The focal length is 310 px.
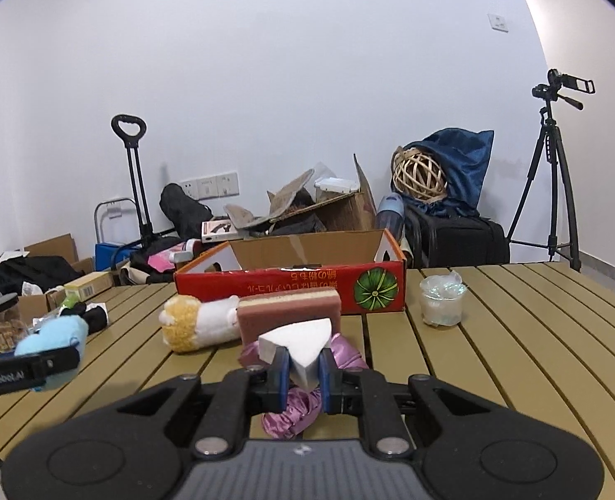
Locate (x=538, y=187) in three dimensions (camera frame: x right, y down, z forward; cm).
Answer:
(97.0, -29.4, 101.1)

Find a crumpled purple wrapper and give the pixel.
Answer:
[291,415]

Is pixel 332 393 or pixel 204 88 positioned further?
pixel 204 88

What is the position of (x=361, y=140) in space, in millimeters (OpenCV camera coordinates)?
(198, -410, 1085)

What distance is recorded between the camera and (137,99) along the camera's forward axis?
1.114 metres

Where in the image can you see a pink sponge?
(291, 319)

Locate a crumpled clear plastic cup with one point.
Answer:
(442, 301)

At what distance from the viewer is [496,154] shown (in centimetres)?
102.9

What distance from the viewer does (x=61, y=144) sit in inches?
46.38

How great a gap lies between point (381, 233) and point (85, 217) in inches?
56.37

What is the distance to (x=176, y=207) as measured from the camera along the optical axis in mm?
1088

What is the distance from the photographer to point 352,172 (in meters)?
1.117

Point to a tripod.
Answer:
[548, 183]

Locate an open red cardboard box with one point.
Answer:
(291, 286)

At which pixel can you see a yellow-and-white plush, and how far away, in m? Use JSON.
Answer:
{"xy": [199, 321], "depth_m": 0.332}

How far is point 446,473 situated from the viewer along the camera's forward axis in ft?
0.134

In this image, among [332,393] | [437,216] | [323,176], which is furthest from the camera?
[323,176]

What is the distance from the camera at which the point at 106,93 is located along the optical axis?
110.8 cm

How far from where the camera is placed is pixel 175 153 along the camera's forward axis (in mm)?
1164

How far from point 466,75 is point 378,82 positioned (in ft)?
1.217

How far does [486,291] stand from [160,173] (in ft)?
4.112

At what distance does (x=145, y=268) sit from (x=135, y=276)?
3.7 centimetres

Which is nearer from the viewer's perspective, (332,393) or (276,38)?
(332,393)
